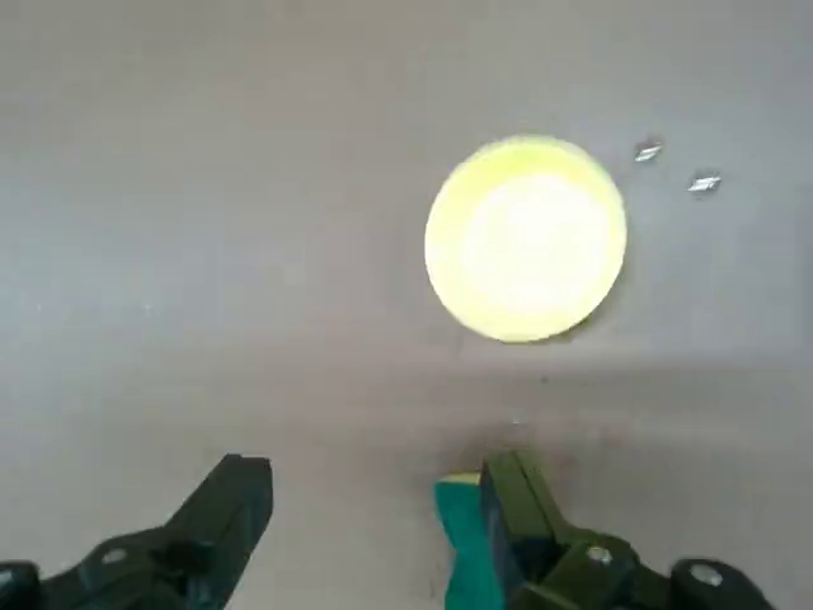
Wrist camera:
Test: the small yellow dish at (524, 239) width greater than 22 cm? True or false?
False.

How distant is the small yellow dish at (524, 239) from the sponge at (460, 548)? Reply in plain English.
The segment joining the sponge at (460, 548) and the small yellow dish at (524, 239) has a length of 21.3 cm.

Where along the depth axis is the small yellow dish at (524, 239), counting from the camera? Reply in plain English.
The small yellow dish at (524, 239) is at a depth of 33.2 cm.

